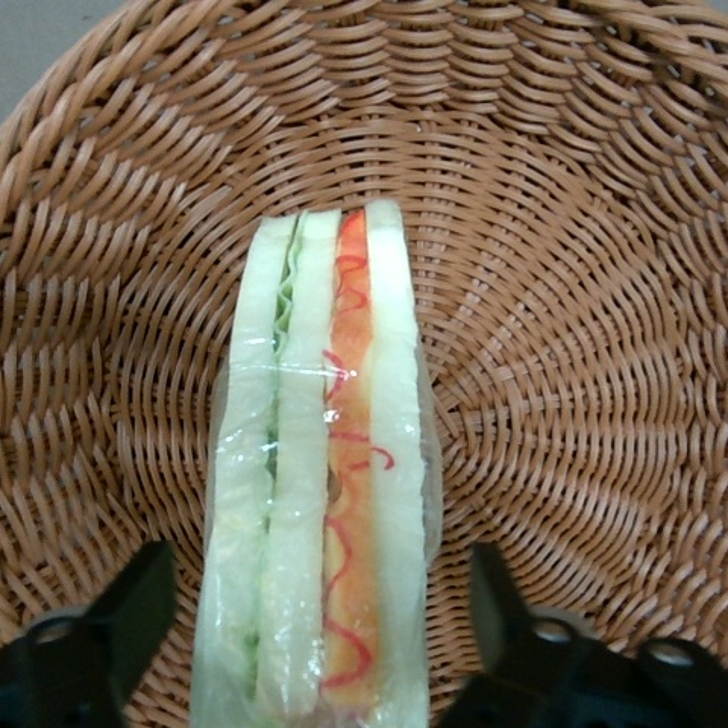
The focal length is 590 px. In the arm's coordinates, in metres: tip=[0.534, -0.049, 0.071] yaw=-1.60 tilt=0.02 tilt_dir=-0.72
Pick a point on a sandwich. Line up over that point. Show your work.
Sandwich: at (329, 455)
Spot straight below the gripper: (326, 560)
Error right in the image ≈ 0.002 m
Error up in the image ≈ 0.036 m
Image right, in the arm's axes = (cos(yaw), sin(yaw)) = (cos(-1.60), sin(-1.60)) = (-0.029, -1.000)
Image up, in the arm's axes = (-sin(yaw), cos(yaw)) = (1.000, -0.029)
Move = error right × image right + error up × image up = 0.002 × (-0.029, -1.000) + 0.036 × (1.000, -0.029) = (0.036, -0.003) m
New position = tip + move = (0.534, -0.049) + (0.036, -0.003) = (0.570, -0.052) m
Distance to move = √(0.036² + (-0.003)²) = 0.036 m
Lined up to begin with (within 0.02 m)? 0.036 ≥ 0.02, so no
